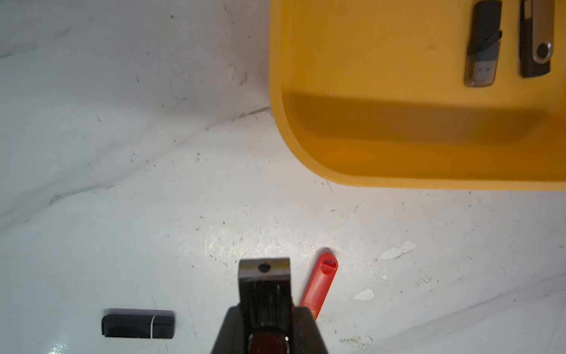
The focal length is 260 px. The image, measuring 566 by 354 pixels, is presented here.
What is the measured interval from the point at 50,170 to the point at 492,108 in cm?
33.7

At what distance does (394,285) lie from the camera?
0.764 ft

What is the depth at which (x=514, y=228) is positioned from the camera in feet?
0.771

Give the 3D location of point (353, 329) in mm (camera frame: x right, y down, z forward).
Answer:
(64, 130, 237)

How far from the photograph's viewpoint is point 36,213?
0.186 meters

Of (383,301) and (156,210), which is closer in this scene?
(156,210)

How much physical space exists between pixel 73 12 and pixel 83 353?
247 mm

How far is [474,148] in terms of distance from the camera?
0.210 meters

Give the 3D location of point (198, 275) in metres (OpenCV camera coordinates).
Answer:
(-0.070, 0.076, 0.210)

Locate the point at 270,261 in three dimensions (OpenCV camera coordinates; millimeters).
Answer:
(-4, 26, 83)

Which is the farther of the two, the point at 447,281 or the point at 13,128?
the point at 447,281

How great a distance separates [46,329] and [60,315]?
1.7cm

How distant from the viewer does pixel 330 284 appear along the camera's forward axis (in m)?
0.217

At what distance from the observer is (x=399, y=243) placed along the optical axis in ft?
0.738

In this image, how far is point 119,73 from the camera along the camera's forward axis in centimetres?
17.4

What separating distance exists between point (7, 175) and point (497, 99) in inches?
14.59

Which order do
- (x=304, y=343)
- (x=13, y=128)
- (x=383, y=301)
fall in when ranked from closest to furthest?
(x=304, y=343)
(x=13, y=128)
(x=383, y=301)

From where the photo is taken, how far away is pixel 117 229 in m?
0.195

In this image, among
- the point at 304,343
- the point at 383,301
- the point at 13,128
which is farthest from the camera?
the point at 383,301

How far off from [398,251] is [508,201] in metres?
0.105

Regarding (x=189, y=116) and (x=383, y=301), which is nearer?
(x=189, y=116)

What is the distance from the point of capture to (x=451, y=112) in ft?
0.669

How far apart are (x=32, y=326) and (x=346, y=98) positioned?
11.86 inches
